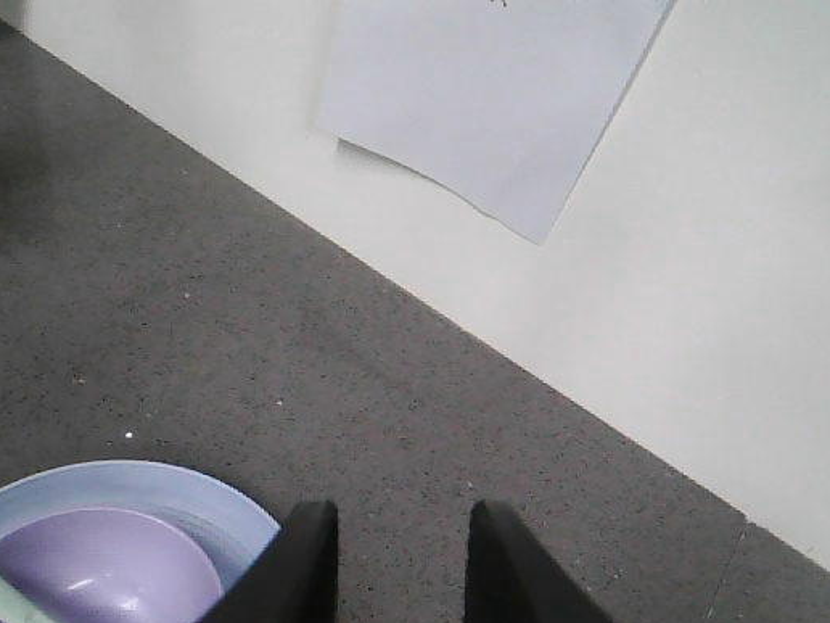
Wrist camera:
What's the sideways correction so the jaws line up with the small lavender plastic bowl at (163,538), in cm?
Close to 14.1 centimeters left.

What's the along-axis gap between the gripper tips and the small lavender plastic bowl at (163,538), in cm?
About 29.8 centimeters, forward only.

